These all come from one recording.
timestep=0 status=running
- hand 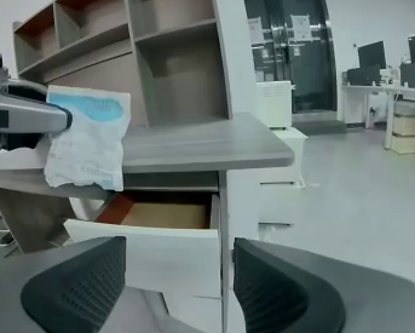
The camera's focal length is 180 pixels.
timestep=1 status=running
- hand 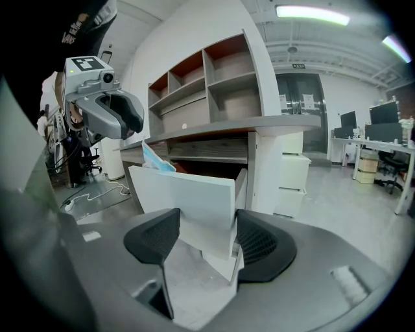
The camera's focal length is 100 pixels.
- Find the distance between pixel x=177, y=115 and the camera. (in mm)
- Roughly 736 mm.
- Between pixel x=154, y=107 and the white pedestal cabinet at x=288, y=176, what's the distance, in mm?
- Roughly 1293 mm.
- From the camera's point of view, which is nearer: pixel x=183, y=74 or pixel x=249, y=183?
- Pixel x=249, y=183.
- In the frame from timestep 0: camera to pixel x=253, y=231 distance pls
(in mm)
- Roughly 839 mm.
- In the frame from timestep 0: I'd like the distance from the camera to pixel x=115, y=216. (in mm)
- Roughly 298 mm.
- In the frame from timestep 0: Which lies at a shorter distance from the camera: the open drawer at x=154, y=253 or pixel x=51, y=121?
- Pixel x=51, y=121.
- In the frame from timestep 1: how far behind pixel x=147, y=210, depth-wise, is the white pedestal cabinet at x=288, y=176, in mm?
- Roughly 522 mm.
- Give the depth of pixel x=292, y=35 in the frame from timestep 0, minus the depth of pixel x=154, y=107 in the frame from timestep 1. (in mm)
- 1952 mm.
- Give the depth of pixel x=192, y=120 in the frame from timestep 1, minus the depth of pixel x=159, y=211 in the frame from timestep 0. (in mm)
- 327 mm.
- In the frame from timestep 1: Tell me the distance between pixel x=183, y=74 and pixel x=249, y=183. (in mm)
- Roughly 903 mm.
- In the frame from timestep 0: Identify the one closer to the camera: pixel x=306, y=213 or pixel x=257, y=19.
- Pixel x=306, y=213.
